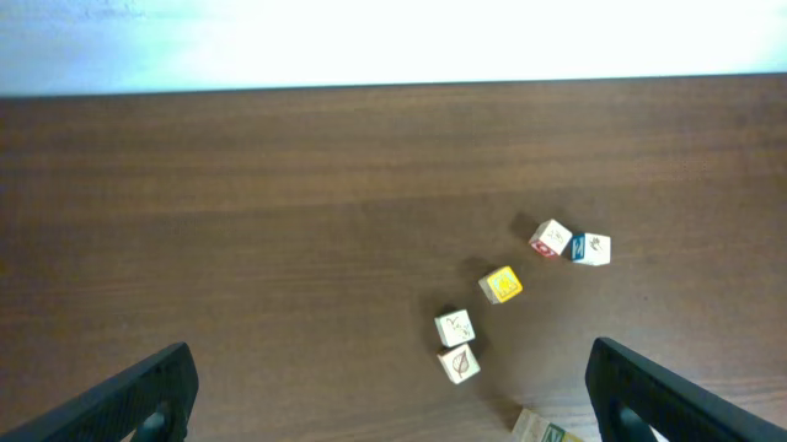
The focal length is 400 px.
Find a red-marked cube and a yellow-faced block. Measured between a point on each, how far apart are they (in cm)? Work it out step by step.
Red-marked cube: at (550, 237), depth ≈ 44.7 cm
Yellow-faced block: at (501, 285), depth ≈ 42.9 cm
Difference in the image plane ≈ 7.9 cm
Depth difference = 44.7 - 42.9 = 1.8 cm
Total distance = sqrt(difference in the image plane^2 + depth difference^2) = sqrt(7.9^2 + 1.8^2) = 8.1 cm
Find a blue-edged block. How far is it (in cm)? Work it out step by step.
Pixel: (592, 249)
Opposite edges: (590, 233), (590, 265)
Size in the image = 265 - 233 = 32 px
Real size ≈ 3.6 cm
Distance from the camera = focal length * real size / size in the image = 400 * 3.6 / 32 = 45.0 cm
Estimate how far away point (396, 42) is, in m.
0.44
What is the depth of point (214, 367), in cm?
41.0
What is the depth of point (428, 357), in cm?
43.3
